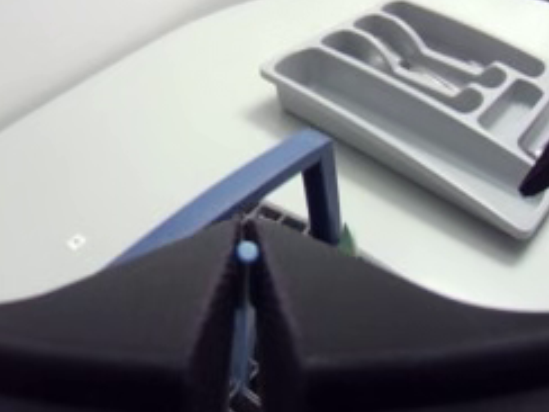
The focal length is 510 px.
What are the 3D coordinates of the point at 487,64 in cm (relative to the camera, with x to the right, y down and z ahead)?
(29.7, -18.4, 64.2)

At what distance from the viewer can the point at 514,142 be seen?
485mm

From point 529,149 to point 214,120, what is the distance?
375mm

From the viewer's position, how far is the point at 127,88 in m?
0.684

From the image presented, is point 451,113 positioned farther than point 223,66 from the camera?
No

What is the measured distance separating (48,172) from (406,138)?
0.420m

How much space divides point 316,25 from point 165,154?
35.7 centimetres

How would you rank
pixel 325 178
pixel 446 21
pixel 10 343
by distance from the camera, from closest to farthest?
pixel 10 343
pixel 325 178
pixel 446 21

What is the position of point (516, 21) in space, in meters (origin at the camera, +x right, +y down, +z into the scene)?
(0.411, -0.289, 0.745)

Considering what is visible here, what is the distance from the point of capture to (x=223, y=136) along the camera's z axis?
59.5cm

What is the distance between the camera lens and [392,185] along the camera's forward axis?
20.30 inches

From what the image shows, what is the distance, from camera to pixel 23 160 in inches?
22.95

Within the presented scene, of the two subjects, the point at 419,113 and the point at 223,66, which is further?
the point at 223,66

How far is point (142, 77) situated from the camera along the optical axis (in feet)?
2.300

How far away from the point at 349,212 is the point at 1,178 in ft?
1.354

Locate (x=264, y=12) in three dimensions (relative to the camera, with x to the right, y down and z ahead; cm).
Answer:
(-1.6, -32.6, 82.0)

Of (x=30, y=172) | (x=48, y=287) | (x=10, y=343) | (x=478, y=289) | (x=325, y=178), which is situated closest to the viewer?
(x=10, y=343)

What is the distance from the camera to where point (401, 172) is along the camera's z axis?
20.26 inches

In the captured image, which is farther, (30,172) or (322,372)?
(30,172)

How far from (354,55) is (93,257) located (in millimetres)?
419

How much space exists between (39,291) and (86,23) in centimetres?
43.2

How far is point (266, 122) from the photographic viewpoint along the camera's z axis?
60.6 cm

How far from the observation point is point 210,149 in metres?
0.577
